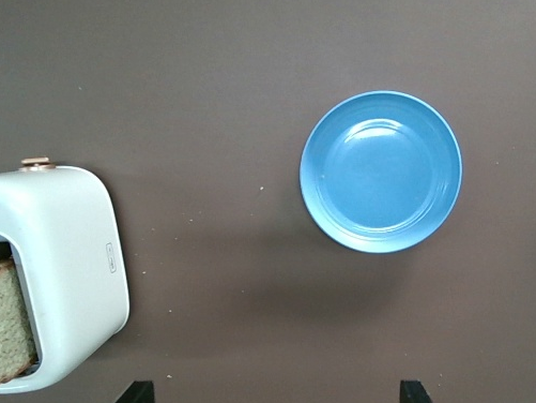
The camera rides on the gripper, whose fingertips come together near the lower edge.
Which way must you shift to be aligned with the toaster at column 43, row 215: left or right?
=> Left
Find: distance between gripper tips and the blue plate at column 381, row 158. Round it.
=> Around 16 in
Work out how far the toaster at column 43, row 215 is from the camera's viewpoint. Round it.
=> Around 16 in
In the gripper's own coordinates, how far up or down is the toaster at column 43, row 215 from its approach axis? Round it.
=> Up 2 in
